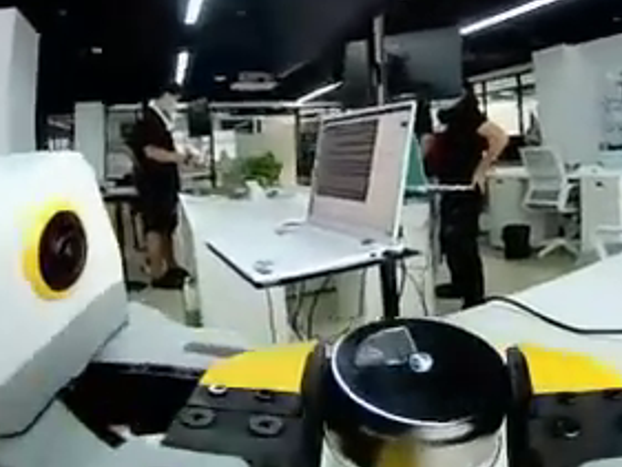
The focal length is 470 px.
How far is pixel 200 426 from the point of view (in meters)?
0.078

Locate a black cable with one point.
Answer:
(620, 330)

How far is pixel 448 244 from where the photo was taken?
2491mm

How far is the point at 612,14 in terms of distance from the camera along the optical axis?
14.312ft

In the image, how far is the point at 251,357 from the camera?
107 mm

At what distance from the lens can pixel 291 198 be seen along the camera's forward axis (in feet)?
10.061

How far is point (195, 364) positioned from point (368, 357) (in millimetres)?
68

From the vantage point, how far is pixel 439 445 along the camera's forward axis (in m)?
0.096

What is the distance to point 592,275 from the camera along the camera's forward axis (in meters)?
0.833

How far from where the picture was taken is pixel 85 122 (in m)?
5.355

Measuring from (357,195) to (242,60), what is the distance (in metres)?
5.278

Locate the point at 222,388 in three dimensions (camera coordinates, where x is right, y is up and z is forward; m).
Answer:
(-0.019, -0.032, 0.091)

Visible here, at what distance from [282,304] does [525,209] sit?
2749mm

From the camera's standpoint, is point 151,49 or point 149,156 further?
point 151,49

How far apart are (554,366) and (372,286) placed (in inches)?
86.28

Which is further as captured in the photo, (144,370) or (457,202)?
(457,202)

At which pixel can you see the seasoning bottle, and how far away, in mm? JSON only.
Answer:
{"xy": [412, 414], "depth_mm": 98}

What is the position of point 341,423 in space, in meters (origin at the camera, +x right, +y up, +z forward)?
(0.005, -0.046, 0.105)

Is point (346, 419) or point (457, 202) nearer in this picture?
point (346, 419)
